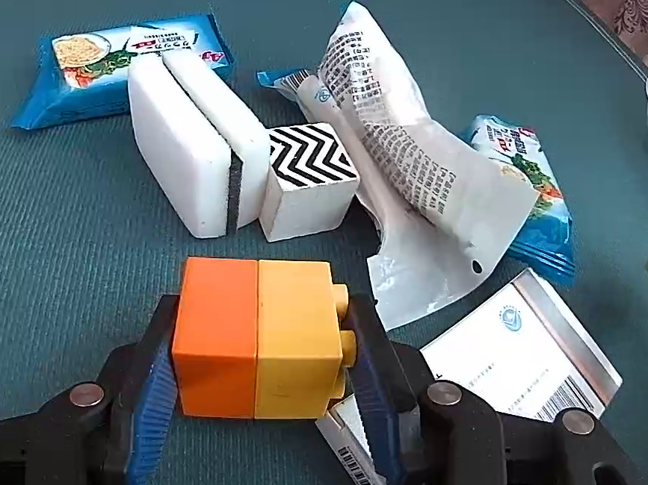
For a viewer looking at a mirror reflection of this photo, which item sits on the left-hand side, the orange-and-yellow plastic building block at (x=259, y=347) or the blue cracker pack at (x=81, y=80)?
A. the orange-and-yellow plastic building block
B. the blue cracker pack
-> A.
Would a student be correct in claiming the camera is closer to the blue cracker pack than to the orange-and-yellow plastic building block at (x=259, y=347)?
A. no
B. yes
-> A.
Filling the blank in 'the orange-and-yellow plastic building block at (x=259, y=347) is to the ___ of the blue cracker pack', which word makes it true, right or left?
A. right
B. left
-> A.
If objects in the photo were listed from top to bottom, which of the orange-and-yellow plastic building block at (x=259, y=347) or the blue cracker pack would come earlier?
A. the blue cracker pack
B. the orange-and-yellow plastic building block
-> A.
